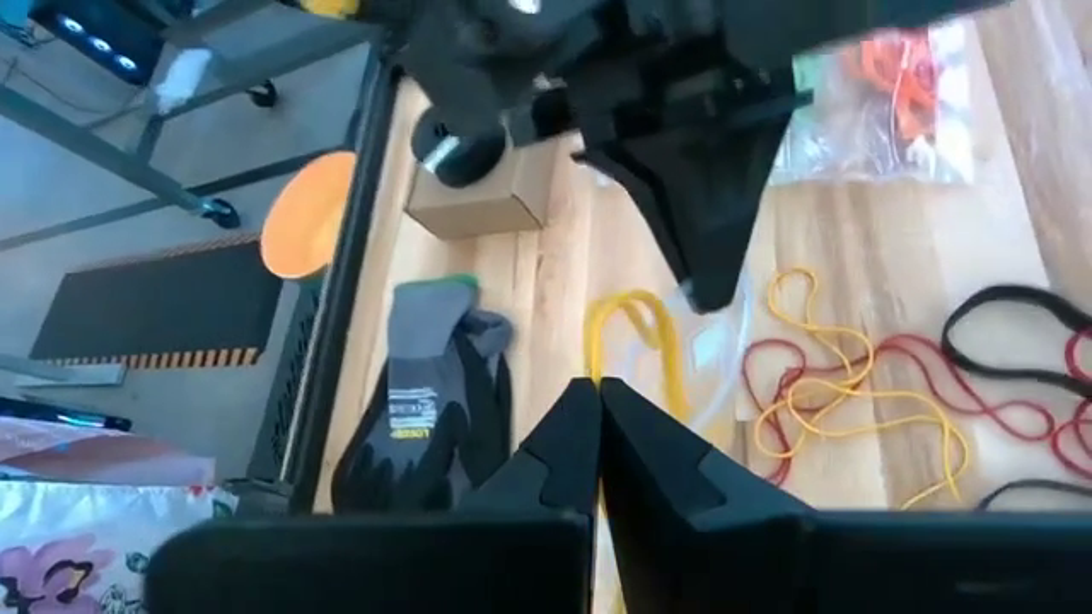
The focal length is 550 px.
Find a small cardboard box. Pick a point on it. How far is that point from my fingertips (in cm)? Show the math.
Where the fingertips would meet: at (601, 408), depth ≈ 11.0 cm
Small cardboard box: at (499, 205), depth ≈ 42.3 cm
Forward = object depth - fingertip depth = 42.3 - 11.0 = 31.3 cm
Right of the fingertips ≈ -4.9 cm
Down from the fingertips ≈ -10.0 cm
Distance = √(forward² + right² + down²) = √(31.3² + (-4.9)² + (-10.0)²) = 33.2 cm
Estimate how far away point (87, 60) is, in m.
3.02
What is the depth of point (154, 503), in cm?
101.7
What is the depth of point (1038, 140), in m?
0.32
